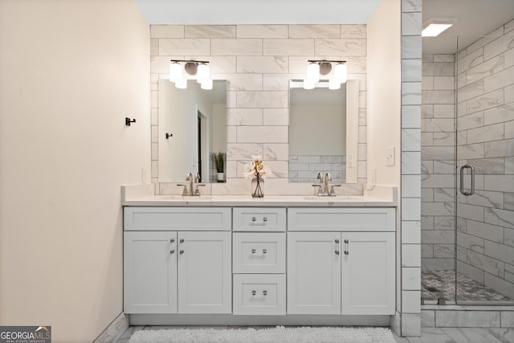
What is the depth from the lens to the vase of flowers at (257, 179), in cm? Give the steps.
Edge pixels: (262, 158), (251, 195)
Actual size parallel to the image plane ≈ 31.1 cm
Size in pixels = √((262 − 251)² + (195 − 158)²) = 39 px
Focal length ≈ 320 px
Distance = focal length × actual size / size in pixels = 320 × 31.1 / 39 = 255.2 cm
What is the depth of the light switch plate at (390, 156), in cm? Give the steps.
Edge pixels: (390, 147), (390, 166)
Actual size parallel to the image plane ≈ 13.9 cm
Size in pixels = 166 − 147 = 19 px
Distance = focal length × actual size / size in pixels = 320 × 13.9 / 19 = 234.1 cm
